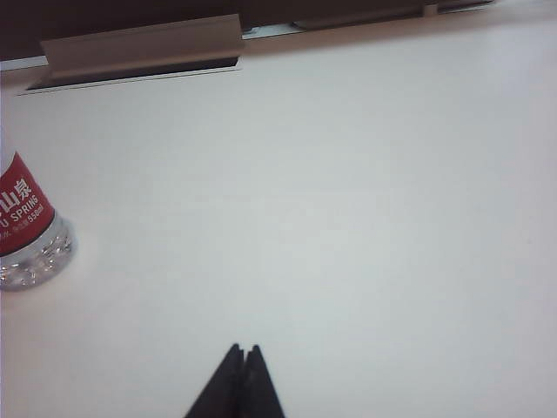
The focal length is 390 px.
Give the depth of the surface at (99, 289) relative to the camera.
Approx. 11 in
Camera-to-surface at (43, 347) range?
Approx. 10 in
How far into the scene is the bottle located at (27, 229), counting from the camera?
Approx. 11 in
Please estimate how far the bottle located at (27, 229) lies from the surface at (316, 257).
Approx. 8 in
closer to camera: the surface at (443, 322) or the surface at (361, 172)?
The surface at (443, 322)
What's the camera depth reading for the surface at (145, 241)?
Approx. 12 in
